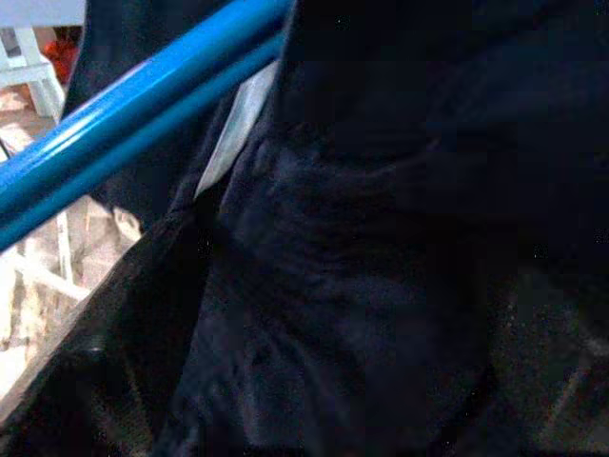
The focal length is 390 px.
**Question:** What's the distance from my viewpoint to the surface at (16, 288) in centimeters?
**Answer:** ~91.0 centimetres

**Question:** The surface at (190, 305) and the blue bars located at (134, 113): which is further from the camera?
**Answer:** the surface at (190, 305)

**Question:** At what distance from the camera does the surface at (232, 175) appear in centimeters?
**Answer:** ~9.4 centimetres

